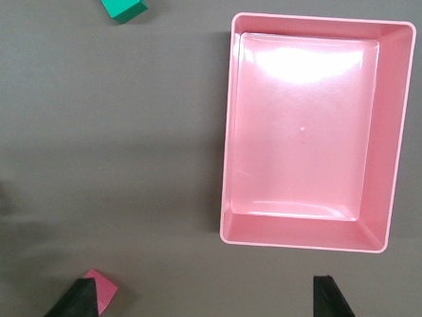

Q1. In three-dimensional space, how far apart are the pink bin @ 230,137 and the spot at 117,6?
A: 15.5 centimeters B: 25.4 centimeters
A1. B: 25.4 centimeters

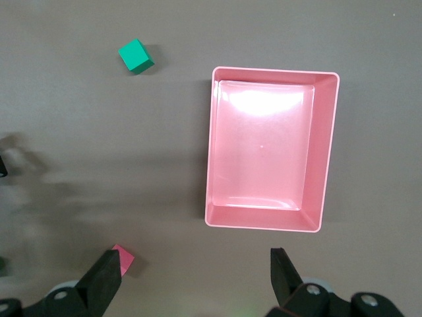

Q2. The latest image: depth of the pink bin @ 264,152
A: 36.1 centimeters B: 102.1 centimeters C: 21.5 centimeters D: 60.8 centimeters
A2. D: 60.8 centimeters

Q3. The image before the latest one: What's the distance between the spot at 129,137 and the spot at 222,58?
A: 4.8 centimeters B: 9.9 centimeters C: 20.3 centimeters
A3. C: 20.3 centimeters

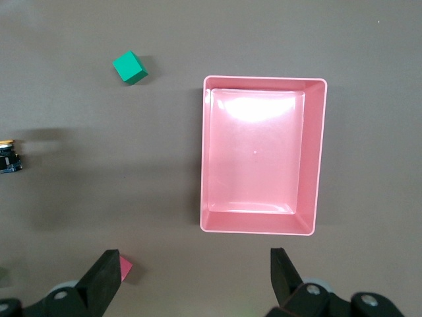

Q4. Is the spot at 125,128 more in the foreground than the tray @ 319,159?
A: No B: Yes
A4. A: No

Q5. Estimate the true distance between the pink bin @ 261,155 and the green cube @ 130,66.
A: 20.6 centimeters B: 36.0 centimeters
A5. B: 36.0 centimeters

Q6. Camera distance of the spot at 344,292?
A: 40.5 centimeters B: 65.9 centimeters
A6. B: 65.9 centimeters

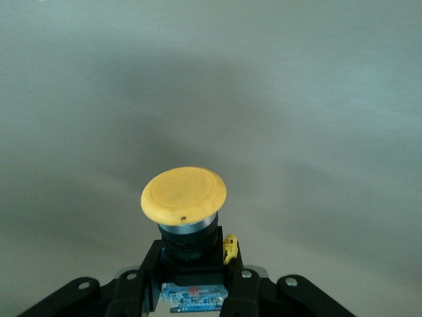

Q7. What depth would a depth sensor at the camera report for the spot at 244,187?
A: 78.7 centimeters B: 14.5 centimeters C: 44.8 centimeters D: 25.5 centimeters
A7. D: 25.5 centimeters

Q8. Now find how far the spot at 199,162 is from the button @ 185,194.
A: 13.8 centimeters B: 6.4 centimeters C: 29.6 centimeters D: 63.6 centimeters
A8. A: 13.8 centimeters

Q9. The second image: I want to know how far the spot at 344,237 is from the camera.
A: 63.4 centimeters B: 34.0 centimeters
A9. A: 63.4 centimeters

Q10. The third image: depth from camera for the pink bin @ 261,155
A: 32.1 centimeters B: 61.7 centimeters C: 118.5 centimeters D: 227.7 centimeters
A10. B: 61.7 centimeters

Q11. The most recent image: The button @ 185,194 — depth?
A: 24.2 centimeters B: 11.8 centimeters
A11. B: 11.8 centimeters

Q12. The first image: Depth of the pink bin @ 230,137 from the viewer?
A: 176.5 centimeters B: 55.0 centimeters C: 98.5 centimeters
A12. B: 55.0 centimeters

